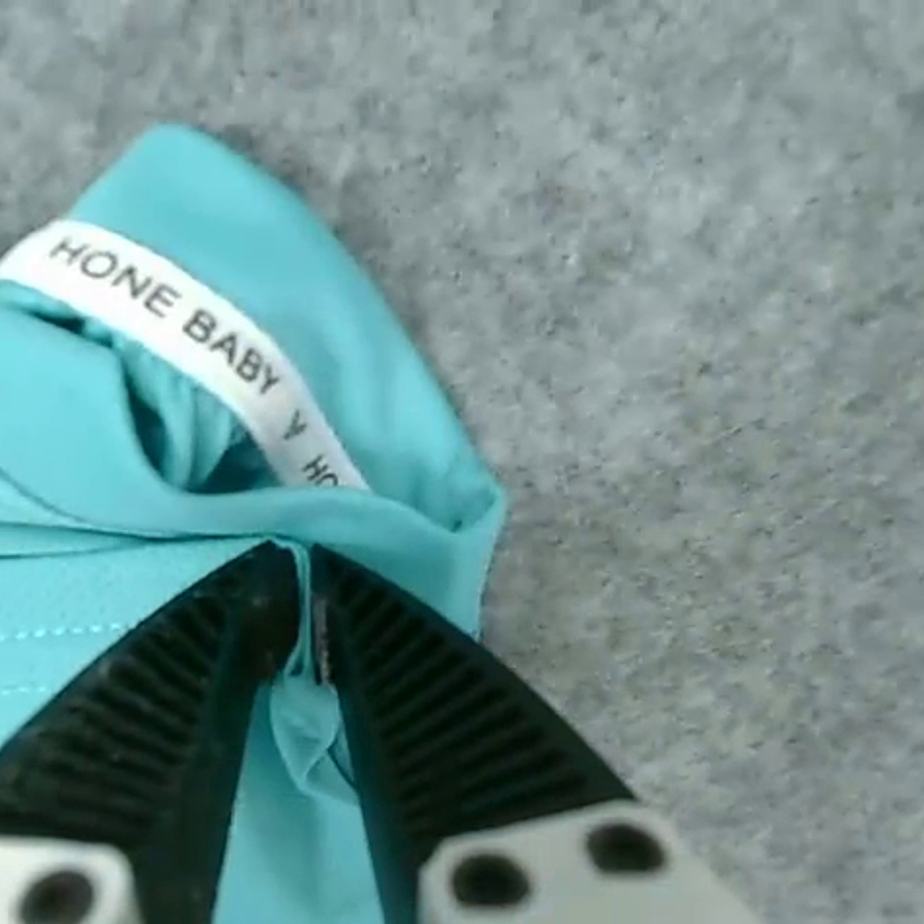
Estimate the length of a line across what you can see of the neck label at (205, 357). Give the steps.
True size ~ 4.9 cm
Edge pixels: (29, 235), (348, 456)
Apparent size = sqrt((348 - 29)**2 + (456 - 235)**2) = 388 px
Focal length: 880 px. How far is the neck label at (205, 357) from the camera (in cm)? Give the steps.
Depth = focal length * true size / apparent size = 880 * 4.9 / 388 = 11.1 cm
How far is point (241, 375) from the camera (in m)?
0.113
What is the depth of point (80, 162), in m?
0.113
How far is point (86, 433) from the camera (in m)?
0.115
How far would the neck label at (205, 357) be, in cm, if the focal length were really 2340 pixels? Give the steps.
Depth = focal length * true size / apparent size = 2340 * 4.9 / 388 = 29.6 cm
